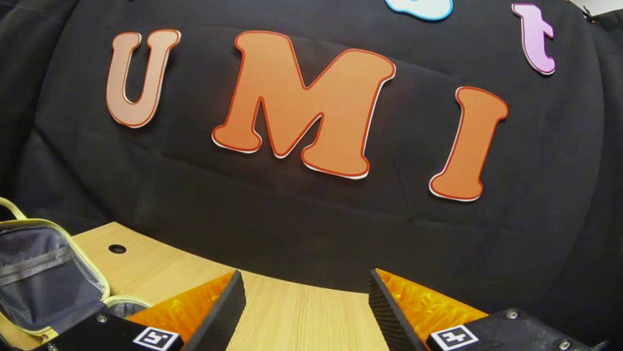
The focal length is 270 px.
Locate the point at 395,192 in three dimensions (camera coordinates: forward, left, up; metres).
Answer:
(0.564, -0.186, -0.044)

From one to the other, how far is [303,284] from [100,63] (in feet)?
3.123

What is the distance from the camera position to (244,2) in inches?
19.38

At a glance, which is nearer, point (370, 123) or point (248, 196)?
point (370, 123)

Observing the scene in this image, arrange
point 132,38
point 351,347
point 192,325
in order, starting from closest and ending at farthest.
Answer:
point 192,325
point 351,347
point 132,38

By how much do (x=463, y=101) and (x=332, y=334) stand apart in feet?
2.148

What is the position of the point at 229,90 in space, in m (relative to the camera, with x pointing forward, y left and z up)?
(0.538, 0.184, 0.214)

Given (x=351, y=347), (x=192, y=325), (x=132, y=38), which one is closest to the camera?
(x=192, y=325)

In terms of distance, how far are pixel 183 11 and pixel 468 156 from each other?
0.820 metres

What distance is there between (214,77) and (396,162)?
46.2 cm

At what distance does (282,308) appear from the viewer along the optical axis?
551 mm

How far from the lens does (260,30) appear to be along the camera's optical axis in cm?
50.5

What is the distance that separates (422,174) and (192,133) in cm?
53.7

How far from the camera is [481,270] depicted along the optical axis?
594 mm

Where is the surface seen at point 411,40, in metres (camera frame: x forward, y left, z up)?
(0.486, -0.227, 0.336)

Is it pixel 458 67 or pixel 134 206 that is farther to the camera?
pixel 134 206

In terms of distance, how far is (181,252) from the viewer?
2.203 ft

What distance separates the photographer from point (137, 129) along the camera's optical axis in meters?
0.574

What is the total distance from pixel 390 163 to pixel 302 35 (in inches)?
14.70

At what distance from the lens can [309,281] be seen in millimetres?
653

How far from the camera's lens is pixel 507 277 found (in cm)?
59.1

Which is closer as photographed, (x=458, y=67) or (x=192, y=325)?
(x=192, y=325)

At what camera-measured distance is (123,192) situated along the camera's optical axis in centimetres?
62.7
